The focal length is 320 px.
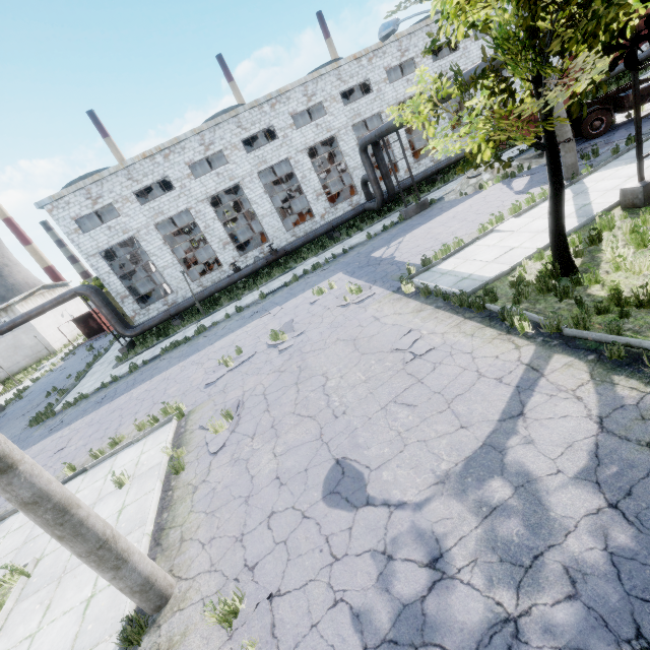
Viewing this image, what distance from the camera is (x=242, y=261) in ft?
90.7

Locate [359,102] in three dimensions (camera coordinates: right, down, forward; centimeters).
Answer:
(282, -1851, 2698)

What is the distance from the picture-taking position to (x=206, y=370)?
1312cm

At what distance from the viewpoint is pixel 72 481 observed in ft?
32.7

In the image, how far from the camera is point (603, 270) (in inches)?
288

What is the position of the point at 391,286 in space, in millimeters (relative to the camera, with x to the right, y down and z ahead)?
(2456, -1406, 12000)

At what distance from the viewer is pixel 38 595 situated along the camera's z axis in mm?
6449

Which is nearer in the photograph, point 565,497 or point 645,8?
point 565,497

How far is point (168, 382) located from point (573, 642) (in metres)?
14.2

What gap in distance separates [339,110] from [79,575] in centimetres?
3098

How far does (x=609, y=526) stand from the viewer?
11.5 feet

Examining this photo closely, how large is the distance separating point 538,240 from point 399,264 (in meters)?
5.05

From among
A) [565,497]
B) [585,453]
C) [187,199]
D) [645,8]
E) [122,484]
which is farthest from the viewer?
[187,199]

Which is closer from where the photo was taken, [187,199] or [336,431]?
[336,431]

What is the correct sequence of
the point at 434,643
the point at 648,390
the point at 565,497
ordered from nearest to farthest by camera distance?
the point at 434,643, the point at 565,497, the point at 648,390

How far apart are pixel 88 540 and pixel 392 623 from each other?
4058 millimetres

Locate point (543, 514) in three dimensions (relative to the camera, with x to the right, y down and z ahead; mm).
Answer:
(2608, 2257, 3873)

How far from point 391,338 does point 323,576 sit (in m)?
5.70

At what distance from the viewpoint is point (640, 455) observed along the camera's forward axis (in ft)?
13.0

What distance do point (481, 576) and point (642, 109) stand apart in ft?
81.9

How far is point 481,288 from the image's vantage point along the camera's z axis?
8977 millimetres

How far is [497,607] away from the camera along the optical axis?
336cm

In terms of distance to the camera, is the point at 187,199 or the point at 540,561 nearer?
the point at 540,561
